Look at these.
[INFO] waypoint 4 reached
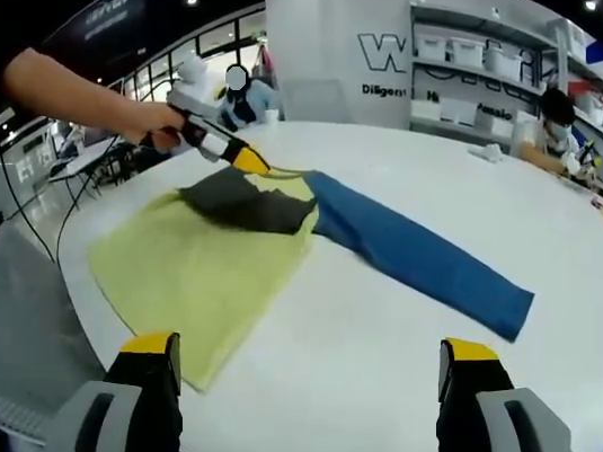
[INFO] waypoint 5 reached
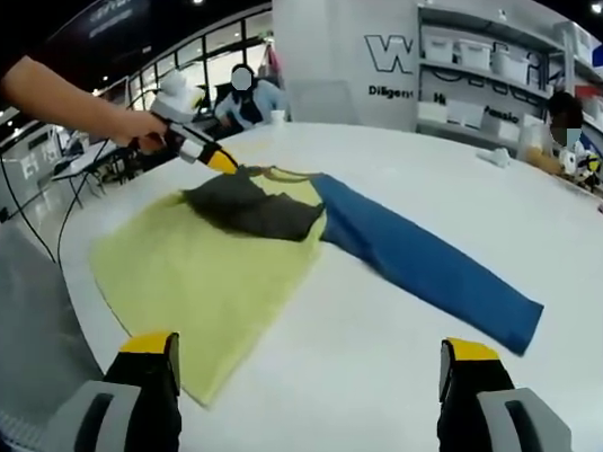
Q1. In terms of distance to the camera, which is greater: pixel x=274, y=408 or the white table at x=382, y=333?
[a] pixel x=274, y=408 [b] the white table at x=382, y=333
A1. b

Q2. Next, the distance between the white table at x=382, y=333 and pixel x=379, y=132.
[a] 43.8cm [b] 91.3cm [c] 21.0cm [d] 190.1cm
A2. b

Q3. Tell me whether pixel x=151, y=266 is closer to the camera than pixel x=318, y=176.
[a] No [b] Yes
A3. b

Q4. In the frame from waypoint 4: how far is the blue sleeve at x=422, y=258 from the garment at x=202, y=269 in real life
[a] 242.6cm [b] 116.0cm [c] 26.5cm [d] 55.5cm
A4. c

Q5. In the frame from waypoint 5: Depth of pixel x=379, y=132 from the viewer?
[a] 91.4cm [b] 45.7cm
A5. a

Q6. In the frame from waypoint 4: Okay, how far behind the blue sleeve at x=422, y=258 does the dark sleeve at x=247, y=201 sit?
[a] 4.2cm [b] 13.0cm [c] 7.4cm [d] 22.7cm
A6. b

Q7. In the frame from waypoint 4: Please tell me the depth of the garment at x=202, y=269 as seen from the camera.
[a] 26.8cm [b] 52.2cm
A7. a

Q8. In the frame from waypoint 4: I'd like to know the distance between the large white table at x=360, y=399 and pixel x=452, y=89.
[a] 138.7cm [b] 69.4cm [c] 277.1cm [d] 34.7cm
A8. c

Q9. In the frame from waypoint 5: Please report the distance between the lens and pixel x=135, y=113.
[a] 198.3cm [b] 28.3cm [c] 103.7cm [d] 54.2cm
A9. b

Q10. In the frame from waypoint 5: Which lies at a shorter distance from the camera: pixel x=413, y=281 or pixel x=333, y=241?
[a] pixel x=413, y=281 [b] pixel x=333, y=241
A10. a

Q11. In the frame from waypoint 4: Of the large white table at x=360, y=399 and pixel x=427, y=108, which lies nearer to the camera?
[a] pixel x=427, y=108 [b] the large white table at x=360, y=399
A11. b

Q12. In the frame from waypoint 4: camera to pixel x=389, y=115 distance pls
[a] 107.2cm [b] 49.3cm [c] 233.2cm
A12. c

